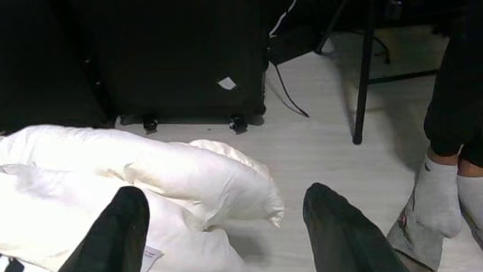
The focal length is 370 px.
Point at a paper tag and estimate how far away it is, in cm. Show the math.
Location: (151, 255)
Endpoints: (147, 271), (154, 249)
Size in pixels = sqrt((154 - 147)**2 + (271 - 249)**2) = 23 px
True size ~ 2.3 cm
Distance = focal length * true size / size in pixels = 370 * 2.3 / 23 = 37.0 cm
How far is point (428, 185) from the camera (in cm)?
82.8
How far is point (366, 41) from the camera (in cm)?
83.8
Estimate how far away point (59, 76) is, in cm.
96.8
